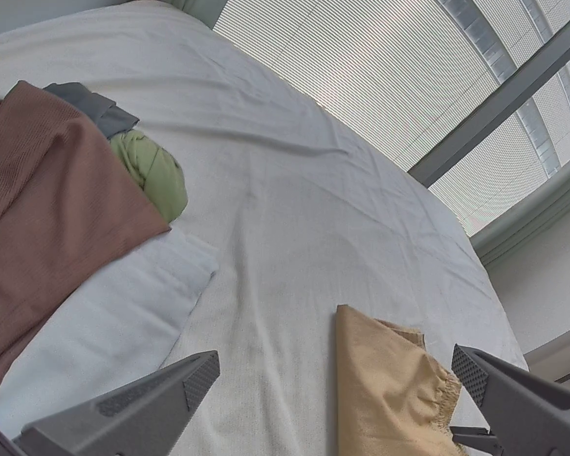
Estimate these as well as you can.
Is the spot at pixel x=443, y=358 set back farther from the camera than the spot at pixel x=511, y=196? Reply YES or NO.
NO

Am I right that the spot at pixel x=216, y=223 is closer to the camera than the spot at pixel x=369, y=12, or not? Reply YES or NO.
YES

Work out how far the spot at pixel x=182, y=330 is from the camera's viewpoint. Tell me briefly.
Depth: 238 mm.

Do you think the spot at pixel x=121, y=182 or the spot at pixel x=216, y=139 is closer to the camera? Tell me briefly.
Pretty sure it's the spot at pixel x=121, y=182.

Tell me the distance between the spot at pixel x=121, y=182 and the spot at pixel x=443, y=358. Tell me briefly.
approx 606 mm

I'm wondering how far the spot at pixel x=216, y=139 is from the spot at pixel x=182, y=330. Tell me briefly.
~336 mm

